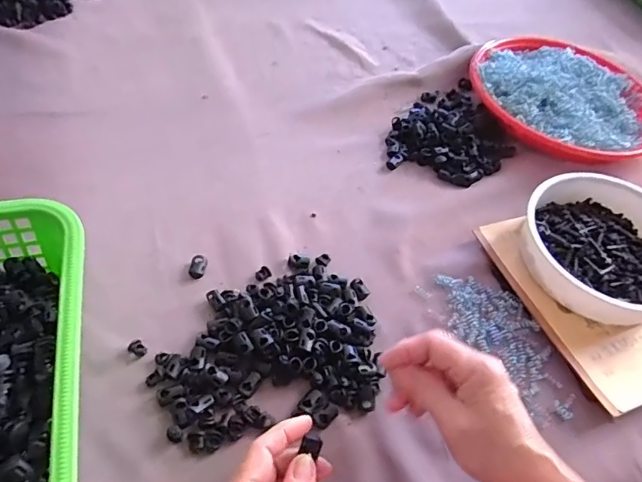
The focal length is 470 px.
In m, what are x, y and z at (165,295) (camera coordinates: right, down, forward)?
(-0.137, 0.048, 0.419)

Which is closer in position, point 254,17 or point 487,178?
point 487,178

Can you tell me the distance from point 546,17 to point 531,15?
0.091ft

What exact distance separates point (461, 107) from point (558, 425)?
0.40 metres

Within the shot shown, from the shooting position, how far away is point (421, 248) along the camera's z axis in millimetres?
491

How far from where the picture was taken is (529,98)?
1.956ft

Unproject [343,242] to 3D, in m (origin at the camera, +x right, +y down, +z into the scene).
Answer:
(0.022, 0.002, 0.482)

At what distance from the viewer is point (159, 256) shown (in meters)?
0.45

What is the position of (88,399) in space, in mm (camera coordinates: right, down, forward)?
(-174, 119, 356)

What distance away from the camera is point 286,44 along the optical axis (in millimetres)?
693

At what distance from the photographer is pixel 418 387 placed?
312mm

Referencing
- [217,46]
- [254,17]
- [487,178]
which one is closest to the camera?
[487,178]

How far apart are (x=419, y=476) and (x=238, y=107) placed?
0.45 metres

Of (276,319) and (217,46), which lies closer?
(276,319)

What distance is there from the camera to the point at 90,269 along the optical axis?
0.43 m

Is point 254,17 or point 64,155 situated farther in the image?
point 254,17

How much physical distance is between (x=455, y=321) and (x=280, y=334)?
0.541 ft

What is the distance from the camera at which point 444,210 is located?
0.53 meters

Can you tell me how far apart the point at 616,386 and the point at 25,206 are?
1.662 ft

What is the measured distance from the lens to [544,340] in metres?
0.43

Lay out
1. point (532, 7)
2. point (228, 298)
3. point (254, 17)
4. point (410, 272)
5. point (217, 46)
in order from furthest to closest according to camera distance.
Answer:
point (532, 7) > point (254, 17) > point (217, 46) > point (410, 272) > point (228, 298)

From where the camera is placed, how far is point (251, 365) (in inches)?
15.14

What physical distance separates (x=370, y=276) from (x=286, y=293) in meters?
0.09
